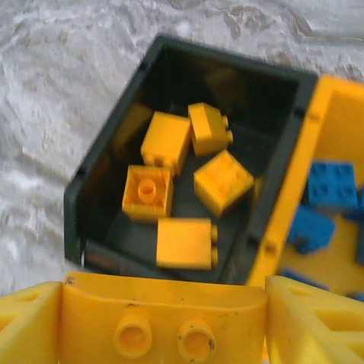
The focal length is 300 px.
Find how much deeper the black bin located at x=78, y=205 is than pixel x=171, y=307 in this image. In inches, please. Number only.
4.4
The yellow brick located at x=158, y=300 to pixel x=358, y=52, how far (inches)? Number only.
13.0
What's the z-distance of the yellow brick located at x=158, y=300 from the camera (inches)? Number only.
3.0
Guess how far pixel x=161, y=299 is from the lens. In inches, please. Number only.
3.0
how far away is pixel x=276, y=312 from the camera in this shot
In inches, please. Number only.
3.2
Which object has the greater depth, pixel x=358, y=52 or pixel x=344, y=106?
pixel x=358, y=52
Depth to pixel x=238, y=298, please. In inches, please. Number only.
3.3
